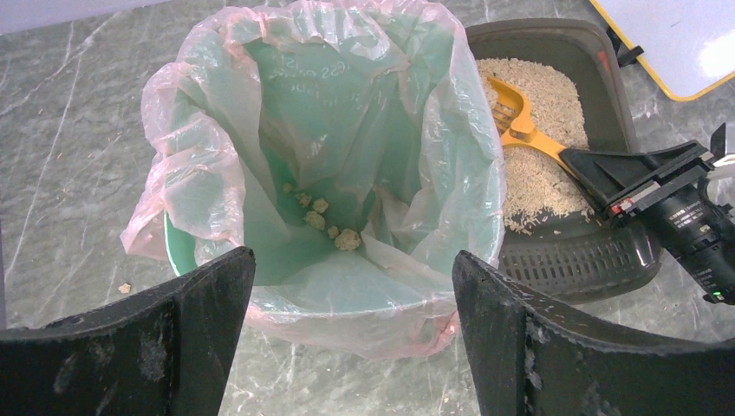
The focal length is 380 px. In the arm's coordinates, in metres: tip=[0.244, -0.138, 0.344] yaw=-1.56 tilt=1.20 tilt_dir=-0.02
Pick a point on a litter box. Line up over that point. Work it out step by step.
Litter box: at (590, 263)
Spot straight below the gripper: (346, 284)
Error right in the image: about 0.277 m
Error up in the image: about 0.044 m
Image right, in the arm's axes = (cos(yaw), sin(yaw)) = (cos(-1.56), sin(-1.56)) = (0.011, -1.000)
Image up, in the arm's axes = (-sin(yaw), cos(yaw)) = (1.000, 0.011)
Move = error right * image right + error up * image up = 0.277 * (0.011, -1.000) + 0.044 * (1.000, 0.011) = (0.047, -0.277) m
Goal = tip + move = (0.244, -0.138) + (0.047, -0.277) = (0.291, -0.415) m
Length of the move = sqrt(0.047^2 + (-0.277)^2) = 0.281 m
Lined up already (within 0.02 m)? 0.281 >= 0.02, so no
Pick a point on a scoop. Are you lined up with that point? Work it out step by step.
Scoop: at (511, 110)
Spot straight below the gripper: (346, 284)
Error right in the image: about 0.212 m
Error up in the image: about 0.246 m
Image right, in the arm's axes = (cos(yaw), sin(yaw)) = (cos(-1.56), sin(-1.56)) = (0.011, -1.000)
Image up, in the arm's axes = (-sin(yaw), cos(yaw)) = (1.000, 0.011)
Move = error right * image right + error up * image up = 0.212 * (0.011, -1.000) + 0.246 * (1.000, 0.011) = (0.248, -0.209) m
Goal = tip + move = (0.244, -0.138) + (0.248, -0.209) = (0.492, -0.347) m
Length of the move = sqrt(0.248^2 + (-0.209)^2) = 0.324 m
Lined up (within 0.02 m)? 0.324 >= 0.02, so no
